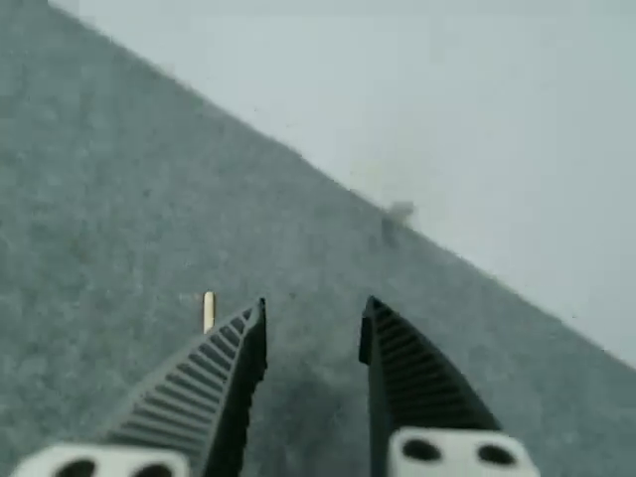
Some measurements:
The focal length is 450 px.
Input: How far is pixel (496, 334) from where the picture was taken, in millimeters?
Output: 378
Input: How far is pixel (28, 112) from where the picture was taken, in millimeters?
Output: 314
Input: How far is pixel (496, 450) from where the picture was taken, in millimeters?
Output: 74
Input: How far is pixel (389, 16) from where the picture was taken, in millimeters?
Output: 319
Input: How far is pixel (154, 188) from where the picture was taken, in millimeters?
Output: 318
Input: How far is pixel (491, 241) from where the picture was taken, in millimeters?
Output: 412
